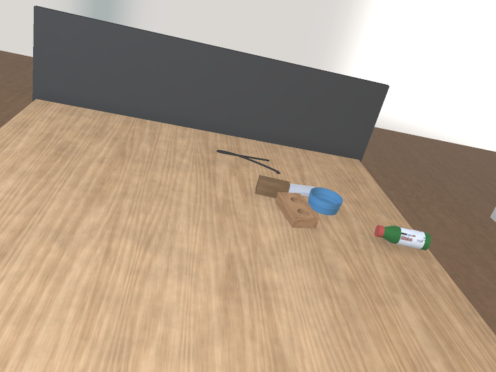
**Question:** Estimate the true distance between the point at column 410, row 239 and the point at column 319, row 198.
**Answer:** 27.0 centimeters

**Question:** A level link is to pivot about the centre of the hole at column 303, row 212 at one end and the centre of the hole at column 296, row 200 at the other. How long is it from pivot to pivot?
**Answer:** 5.9 centimeters

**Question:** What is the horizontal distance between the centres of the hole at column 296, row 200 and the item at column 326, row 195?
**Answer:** 10.7 centimeters

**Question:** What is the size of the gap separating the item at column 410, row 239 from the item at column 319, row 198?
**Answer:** 11.1 centimeters

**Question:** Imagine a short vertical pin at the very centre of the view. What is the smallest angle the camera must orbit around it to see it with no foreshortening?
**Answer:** 25 deg

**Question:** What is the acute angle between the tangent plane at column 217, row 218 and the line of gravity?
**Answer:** 90 deg

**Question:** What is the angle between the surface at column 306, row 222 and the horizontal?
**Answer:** 90 deg

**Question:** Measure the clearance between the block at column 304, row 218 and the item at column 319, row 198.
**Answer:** 2.9 centimeters

